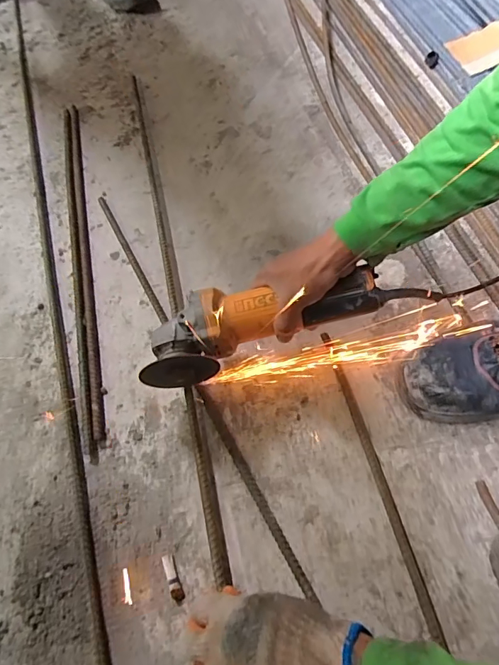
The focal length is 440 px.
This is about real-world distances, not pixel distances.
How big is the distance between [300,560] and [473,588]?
0.168m

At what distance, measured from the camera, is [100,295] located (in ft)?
2.056

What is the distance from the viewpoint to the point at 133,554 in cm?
45.4

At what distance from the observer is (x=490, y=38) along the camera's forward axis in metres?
0.845

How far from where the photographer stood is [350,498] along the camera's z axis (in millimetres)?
481

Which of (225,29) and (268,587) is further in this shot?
(225,29)

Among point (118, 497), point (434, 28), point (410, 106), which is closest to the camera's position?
point (118, 497)

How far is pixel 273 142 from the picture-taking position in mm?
774

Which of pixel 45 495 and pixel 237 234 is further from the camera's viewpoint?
pixel 237 234

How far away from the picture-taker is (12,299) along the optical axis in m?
0.628

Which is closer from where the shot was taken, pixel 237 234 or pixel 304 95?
pixel 237 234

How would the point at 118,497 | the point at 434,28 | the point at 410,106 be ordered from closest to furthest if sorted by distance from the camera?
the point at 118,497 < the point at 410,106 < the point at 434,28

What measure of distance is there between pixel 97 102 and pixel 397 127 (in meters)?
0.571

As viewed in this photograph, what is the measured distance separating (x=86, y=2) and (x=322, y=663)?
53.30 inches

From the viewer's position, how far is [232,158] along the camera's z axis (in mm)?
756

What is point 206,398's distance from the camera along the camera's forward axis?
0.535 m

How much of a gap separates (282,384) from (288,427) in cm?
5.4

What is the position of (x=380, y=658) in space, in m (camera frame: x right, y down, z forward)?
(0.090, 0.224, 0.300)

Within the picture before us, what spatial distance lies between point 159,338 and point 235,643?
0.950 feet

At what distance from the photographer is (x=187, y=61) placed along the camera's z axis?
3.008 ft

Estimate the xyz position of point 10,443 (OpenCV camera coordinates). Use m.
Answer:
(-0.285, 0.132, 0.519)

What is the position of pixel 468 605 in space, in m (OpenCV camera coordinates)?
(0.212, 0.265, 0.423)

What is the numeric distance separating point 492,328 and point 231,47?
0.810 metres
